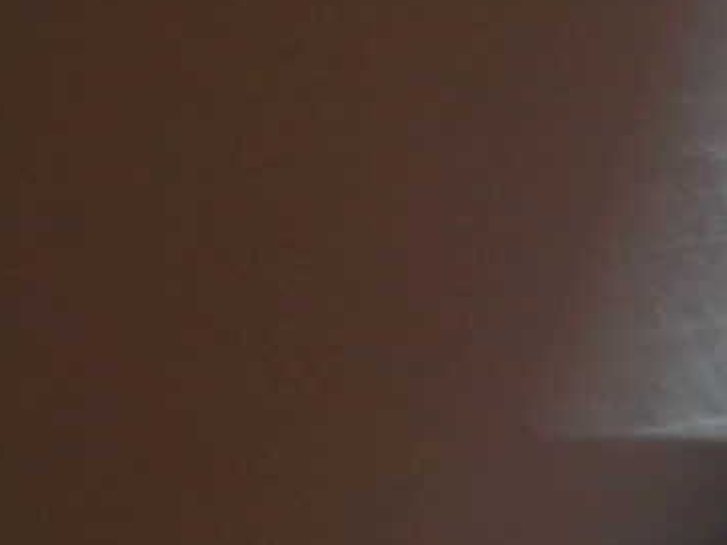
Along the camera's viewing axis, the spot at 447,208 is 0.302 m out.
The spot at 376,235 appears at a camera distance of 0.300 m.
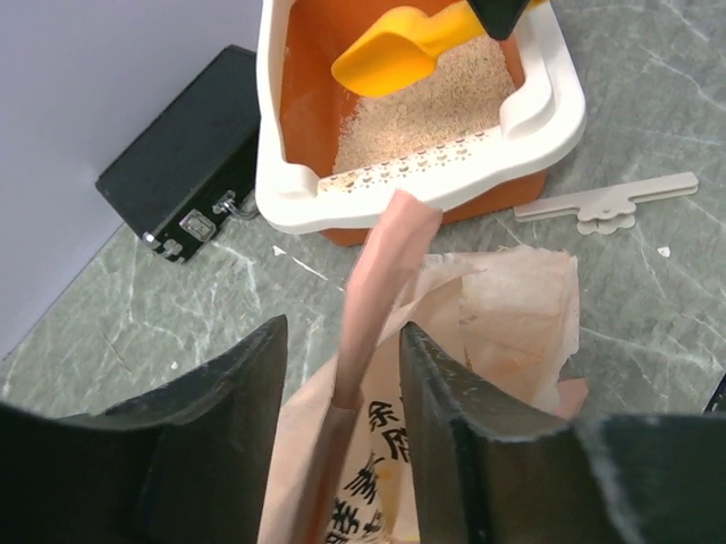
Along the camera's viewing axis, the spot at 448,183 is 0.340 m out.
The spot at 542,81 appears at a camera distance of 0.327 m.
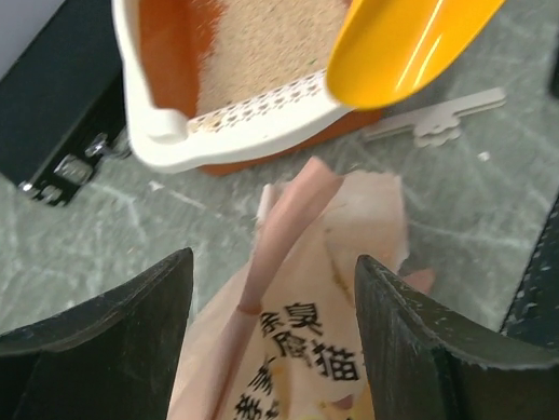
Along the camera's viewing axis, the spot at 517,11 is 0.463 m out.
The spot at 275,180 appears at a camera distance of 0.489 m.
